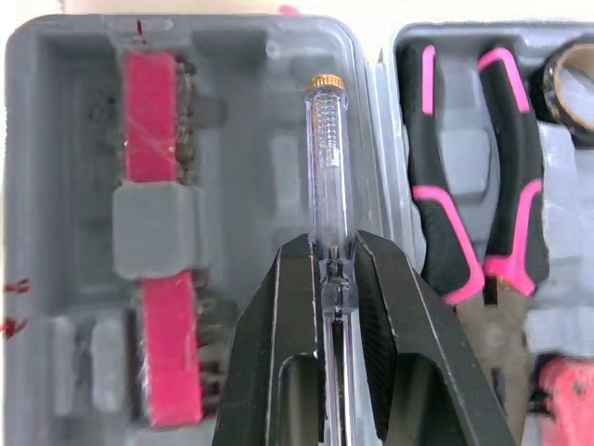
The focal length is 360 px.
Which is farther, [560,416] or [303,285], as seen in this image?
[560,416]

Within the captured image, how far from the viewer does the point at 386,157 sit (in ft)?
0.415

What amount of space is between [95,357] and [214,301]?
4.1 centimetres

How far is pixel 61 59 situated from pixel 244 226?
84mm

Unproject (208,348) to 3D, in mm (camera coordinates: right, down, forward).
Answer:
(-29, 42, 120)

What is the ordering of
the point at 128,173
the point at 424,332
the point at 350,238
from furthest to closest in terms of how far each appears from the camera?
the point at 128,173, the point at 350,238, the point at 424,332

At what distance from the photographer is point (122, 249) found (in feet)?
0.374

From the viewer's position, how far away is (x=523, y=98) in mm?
135

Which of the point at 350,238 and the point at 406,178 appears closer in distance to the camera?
the point at 350,238

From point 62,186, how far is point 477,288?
14.7 centimetres

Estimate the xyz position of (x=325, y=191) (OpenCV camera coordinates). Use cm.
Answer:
(0.8, -0.8, 10.0)

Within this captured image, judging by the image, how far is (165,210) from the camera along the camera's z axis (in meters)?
0.117

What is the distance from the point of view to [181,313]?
115 millimetres

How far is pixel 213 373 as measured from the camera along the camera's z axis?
11.9 centimetres

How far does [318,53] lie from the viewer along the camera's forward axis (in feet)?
0.424

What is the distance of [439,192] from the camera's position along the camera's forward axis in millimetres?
128

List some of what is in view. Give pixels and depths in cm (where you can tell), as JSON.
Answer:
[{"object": "pink bit holder", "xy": [150, 139], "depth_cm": 11.9}, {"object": "clear-handled screwdriver", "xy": [327, 158]}]

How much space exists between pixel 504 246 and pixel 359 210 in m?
0.056
